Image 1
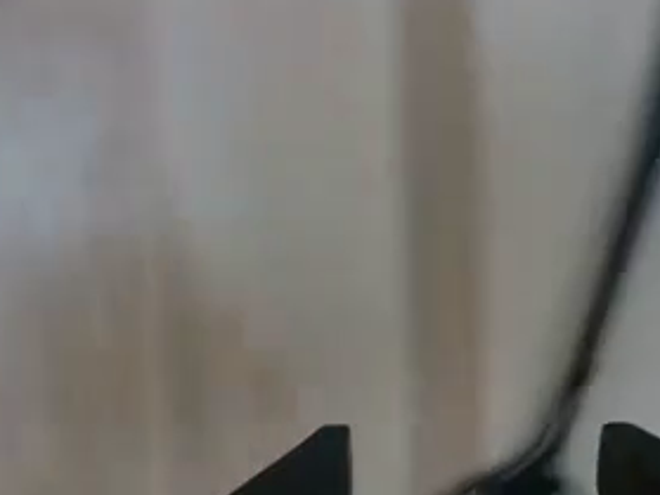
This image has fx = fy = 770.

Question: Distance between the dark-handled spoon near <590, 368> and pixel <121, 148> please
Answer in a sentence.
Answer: The straight-line distance between the dark-handled spoon near <590, 368> and pixel <121, 148> is 10.0 centimetres.

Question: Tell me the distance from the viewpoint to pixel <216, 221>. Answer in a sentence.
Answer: From where the picture was taken, pixel <216, 221> is about 14.5 centimetres away.

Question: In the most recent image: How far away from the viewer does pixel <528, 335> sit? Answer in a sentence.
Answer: The distance between the lens and pixel <528, 335> is 15.1 centimetres.

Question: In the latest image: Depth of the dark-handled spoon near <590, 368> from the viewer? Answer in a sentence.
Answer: The distance between the lens and the dark-handled spoon near <590, 368> is 15.3 centimetres.

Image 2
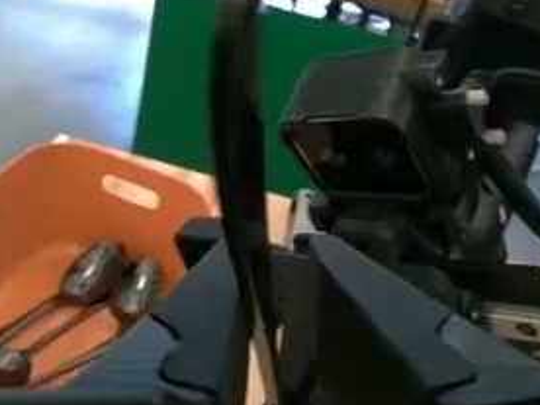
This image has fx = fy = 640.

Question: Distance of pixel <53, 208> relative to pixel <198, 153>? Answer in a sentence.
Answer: distance from pixel <198, 153> to pixel <53, 208> is roughly 156.1 centimetres

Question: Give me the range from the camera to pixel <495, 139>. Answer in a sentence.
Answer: The depth of pixel <495, 139> is 25.8 centimetres.

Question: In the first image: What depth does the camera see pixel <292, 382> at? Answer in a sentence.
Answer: The photo places pixel <292, 382> at a depth of 14.9 centimetres.

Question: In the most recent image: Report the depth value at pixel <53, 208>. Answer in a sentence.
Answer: In camera coordinates, pixel <53, 208> has a depth of 61.2 centimetres.

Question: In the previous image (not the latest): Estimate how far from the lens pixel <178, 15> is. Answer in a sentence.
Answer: The z-distance from the camera to pixel <178, 15> is 14.1 centimetres.

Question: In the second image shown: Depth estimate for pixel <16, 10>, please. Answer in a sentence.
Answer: The photo places pixel <16, 10> at a depth of 301.5 centimetres.

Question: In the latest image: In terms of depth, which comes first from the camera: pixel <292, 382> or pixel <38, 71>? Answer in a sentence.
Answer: Weighing pixel <292, 382> against pixel <38, 71> for camera distance, the nearer is pixel <292, 382>.

